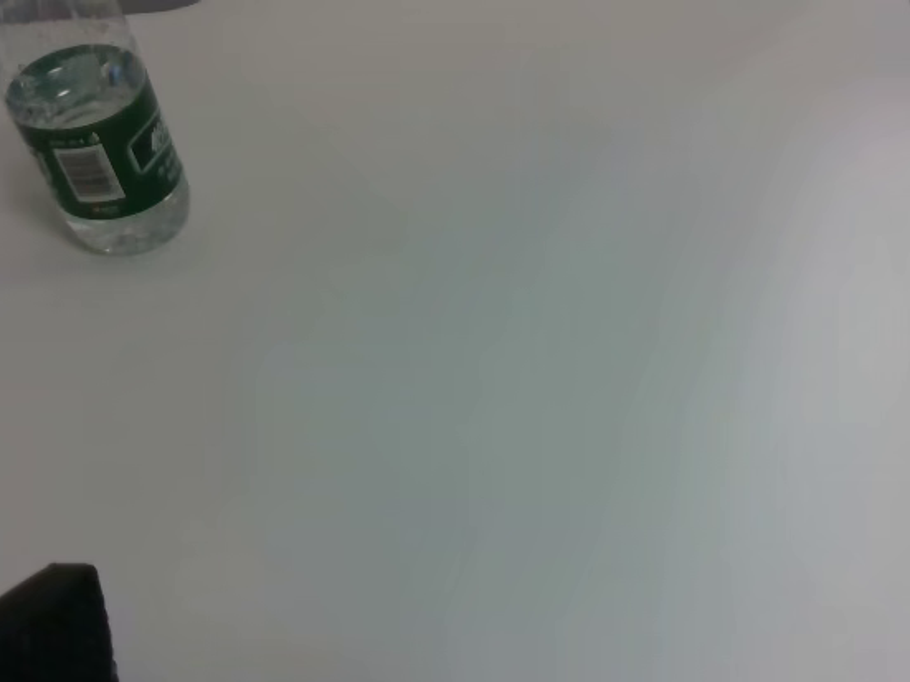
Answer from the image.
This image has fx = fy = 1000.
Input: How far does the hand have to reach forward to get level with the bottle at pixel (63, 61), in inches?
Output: 13.2 in
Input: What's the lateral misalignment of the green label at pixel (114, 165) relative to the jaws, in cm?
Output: left by 16.3 cm
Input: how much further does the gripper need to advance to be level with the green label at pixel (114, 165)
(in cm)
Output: 35.1 cm
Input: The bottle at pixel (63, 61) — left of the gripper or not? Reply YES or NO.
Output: YES
